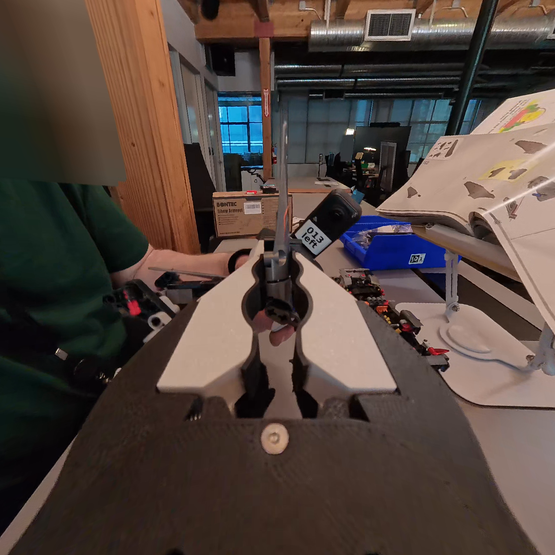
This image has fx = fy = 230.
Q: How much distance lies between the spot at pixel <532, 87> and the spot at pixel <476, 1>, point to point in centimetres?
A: It's about 258 cm.
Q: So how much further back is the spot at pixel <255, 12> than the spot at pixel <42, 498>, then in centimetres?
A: I'd say 370 cm.
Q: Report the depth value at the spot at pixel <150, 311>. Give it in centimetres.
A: I'd estimate 15 cm.
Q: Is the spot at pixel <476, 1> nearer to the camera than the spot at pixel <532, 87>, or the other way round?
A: Going with the spot at pixel <476, 1>.
